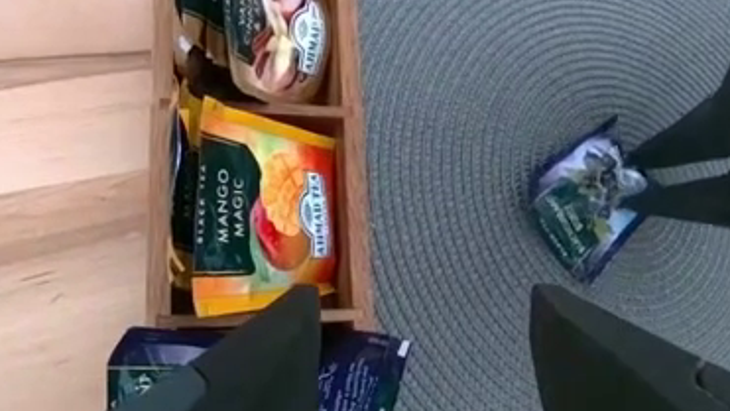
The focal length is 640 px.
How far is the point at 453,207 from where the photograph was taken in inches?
12.15

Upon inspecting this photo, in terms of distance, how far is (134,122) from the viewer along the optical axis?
273 mm

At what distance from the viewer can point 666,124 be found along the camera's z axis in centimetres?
36.2

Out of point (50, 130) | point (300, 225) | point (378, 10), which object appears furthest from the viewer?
point (378, 10)

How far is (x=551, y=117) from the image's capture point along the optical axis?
0.339 metres

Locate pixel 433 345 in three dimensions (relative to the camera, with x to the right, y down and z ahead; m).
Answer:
(0.031, 0.064, 0.289)

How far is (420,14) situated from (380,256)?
0.128 metres

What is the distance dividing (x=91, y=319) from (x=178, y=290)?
7.7 centimetres

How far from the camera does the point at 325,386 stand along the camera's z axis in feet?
0.649

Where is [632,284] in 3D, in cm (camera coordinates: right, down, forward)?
(14.0, 4.1, 33.0)

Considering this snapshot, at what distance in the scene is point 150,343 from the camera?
195 mm

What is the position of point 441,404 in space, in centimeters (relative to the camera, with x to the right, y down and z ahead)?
(3.4, 8.9, 28.4)

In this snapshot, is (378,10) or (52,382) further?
(378,10)

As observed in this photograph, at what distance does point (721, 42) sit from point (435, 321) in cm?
26.2

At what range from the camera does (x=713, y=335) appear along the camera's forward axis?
1.112 feet

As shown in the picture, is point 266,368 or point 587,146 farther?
point 587,146

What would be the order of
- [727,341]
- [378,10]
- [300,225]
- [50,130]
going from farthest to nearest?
1. [727,341]
2. [378,10]
3. [50,130]
4. [300,225]

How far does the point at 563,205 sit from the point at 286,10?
0.541 feet

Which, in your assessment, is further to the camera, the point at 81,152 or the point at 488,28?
the point at 488,28

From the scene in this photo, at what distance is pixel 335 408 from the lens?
195 mm

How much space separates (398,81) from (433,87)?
0.063ft

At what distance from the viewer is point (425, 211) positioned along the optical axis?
30.3 cm

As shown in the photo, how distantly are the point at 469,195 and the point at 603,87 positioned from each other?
0.361 feet
